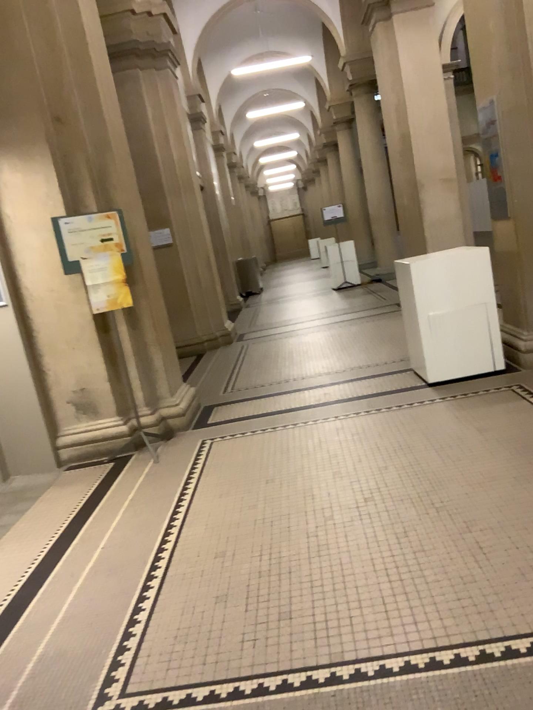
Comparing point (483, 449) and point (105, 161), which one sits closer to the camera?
point (483, 449)

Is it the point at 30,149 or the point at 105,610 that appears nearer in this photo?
the point at 105,610

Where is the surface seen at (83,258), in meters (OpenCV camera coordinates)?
(-1.33, -0.68, 4.28)

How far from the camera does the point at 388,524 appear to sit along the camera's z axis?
2.74m

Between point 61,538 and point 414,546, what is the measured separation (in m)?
1.92

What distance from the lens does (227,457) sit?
13.2ft

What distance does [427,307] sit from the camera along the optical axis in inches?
182

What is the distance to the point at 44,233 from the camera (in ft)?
14.4

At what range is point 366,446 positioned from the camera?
3.74 meters

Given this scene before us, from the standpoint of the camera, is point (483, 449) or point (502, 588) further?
point (483, 449)

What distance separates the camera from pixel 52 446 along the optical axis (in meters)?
4.56

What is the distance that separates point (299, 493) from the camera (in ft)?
10.6

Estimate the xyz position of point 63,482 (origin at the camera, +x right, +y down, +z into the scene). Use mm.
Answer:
(-1446, 921, 4223)

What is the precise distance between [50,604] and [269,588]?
100 centimetres

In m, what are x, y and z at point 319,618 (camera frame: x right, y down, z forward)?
(0.19, 0.98, 2.19)

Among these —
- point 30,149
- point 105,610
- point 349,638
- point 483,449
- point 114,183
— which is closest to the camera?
point 349,638

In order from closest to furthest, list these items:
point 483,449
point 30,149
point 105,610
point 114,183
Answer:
point 105,610, point 483,449, point 30,149, point 114,183

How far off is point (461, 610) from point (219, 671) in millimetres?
861

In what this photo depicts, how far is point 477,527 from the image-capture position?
2.57 m

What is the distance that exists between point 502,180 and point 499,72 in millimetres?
788

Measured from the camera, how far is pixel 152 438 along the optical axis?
4.76 metres

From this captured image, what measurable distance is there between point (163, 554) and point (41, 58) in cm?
357

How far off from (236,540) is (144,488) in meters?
1.10
